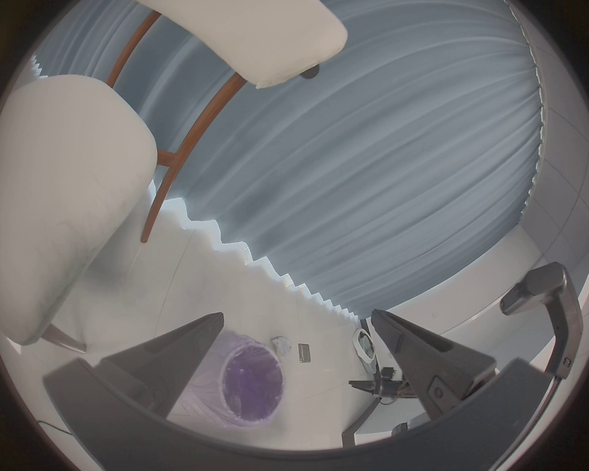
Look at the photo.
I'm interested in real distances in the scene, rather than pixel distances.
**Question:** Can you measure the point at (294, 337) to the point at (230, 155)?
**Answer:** roughly 39.4 in

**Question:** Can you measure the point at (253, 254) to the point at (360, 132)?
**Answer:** roughly 30.9 in

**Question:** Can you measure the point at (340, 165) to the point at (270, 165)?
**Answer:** roughly 10.7 in

